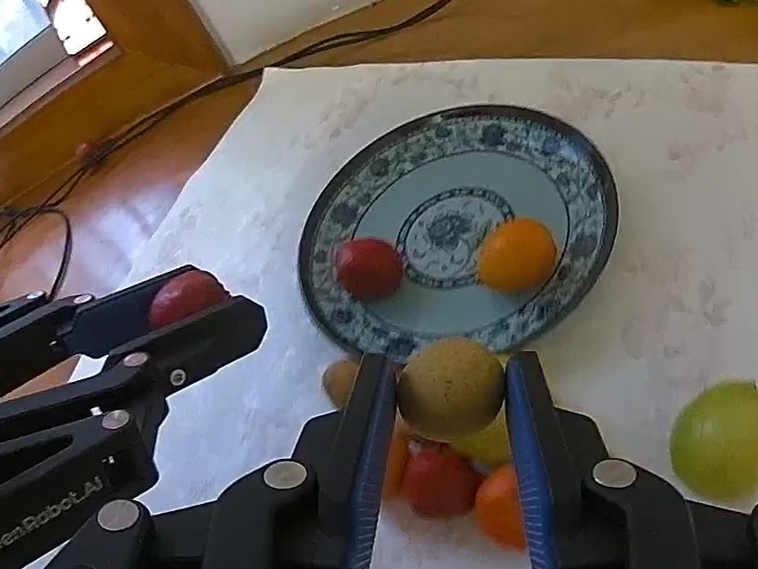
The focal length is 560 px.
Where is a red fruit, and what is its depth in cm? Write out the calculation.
Location: (369, 265)
Edges: (334, 268), (402, 268)
Apparent size = 402 - 334 = 68 px
Real size: about 3.4 cm
Distance from the camera = focal length * real size / apparent size = 560 * 3.4 / 68 = 28.0 cm
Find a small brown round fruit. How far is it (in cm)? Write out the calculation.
Location: (449, 387)
Edges: (450, 339), (450, 440)
Apparent size = 440 - 339 = 101 px
Real size: about 2.2 cm
Distance from the camera = focal length * real size / apparent size = 560 * 2.2 / 101 = 12.2 cm
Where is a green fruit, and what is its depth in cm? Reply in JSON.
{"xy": [730, 437], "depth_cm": 16.6}
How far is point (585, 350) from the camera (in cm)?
24.6
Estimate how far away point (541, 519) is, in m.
0.073
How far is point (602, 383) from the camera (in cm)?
23.4
